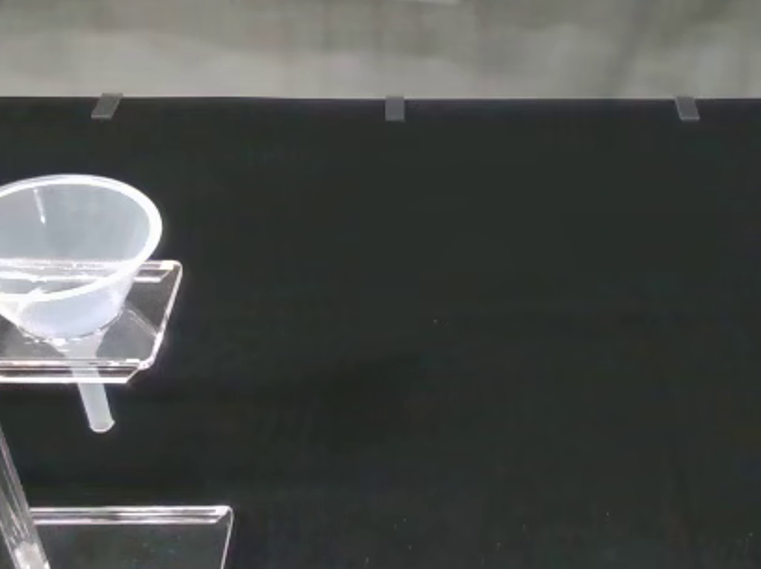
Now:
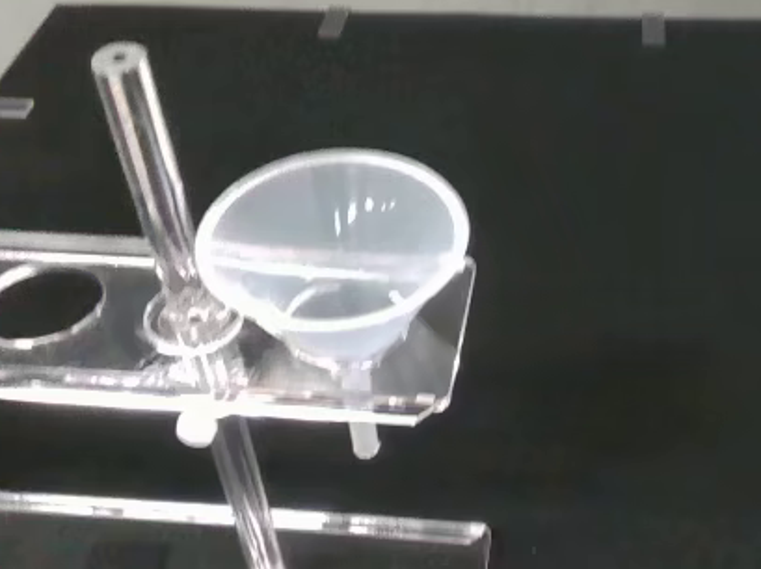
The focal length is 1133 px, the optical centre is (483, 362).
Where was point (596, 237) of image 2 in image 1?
[336, 275]
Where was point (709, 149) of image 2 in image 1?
[436, 202]
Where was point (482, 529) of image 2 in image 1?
[226, 509]
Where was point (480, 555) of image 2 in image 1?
[223, 530]
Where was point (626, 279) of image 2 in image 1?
[360, 308]
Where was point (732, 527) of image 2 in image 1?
[437, 493]
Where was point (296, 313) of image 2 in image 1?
[28, 305]
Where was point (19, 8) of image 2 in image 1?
out of view
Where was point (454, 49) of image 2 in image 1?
[217, 126]
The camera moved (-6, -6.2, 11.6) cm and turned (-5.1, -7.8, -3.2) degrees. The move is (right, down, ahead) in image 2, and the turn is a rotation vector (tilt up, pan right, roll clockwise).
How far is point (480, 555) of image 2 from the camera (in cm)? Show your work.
Same point in image 1: (223, 530)
Lens distortion: small
Corrected for the turn = (223, 530) rotated by (5.1, 7.8, 3.2) degrees = (377, 415)
Shift in y = 415 - 555 = -140 px
Pixels from centre = 415 - 362 = 53 px
Depth = (focal length * move down - pixels from centre * move ahead) / shift = (1133 * (-6.2) - 53 * 11.6) / (-140) = (-7024.6 - 614.8) / (-140) = -7639.4 / (-140) = 54.6 cm
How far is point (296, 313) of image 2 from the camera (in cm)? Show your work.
Same point in image 1: (28, 305)
Lens distortion: small
Corrected for the turn = (28, 305) rotated by (5.1, 7.8, 3.2) degrees = (202, 187)
Shift in y = 187 - 313 = -126 px
Pixels from centre = 187 - 362 = -175 px
Depth = (focal length * move down - pixels from centre * move ahead) / shift = (1133 * (-6.2) - (-175) * 11.6) / (-126) = (-7024.6 - (-2030)) / (-126) = -4994.6 / (-126) = 39.6 cm
